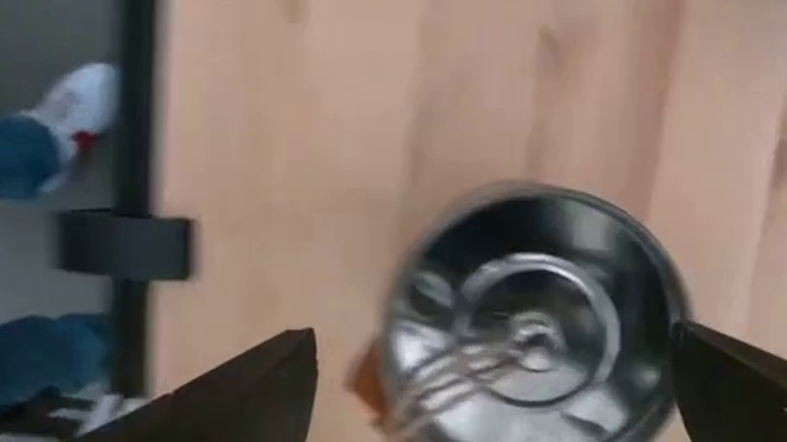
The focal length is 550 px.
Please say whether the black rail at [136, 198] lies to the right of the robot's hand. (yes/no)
no
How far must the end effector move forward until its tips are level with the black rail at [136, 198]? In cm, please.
about 13 cm
